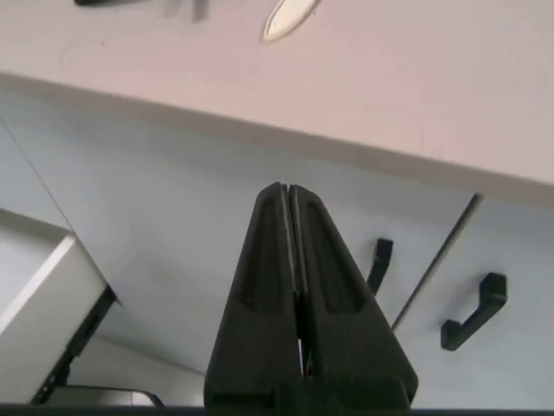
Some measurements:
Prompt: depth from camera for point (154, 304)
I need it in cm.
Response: 57.5

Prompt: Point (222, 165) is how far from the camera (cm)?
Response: 26.3

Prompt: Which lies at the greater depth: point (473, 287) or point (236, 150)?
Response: point (473, 287)

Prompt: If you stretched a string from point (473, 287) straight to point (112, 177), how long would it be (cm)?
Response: 31.2

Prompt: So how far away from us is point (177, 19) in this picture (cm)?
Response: 29.8

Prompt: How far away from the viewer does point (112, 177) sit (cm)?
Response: 32.1

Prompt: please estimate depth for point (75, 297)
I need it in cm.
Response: 53.9

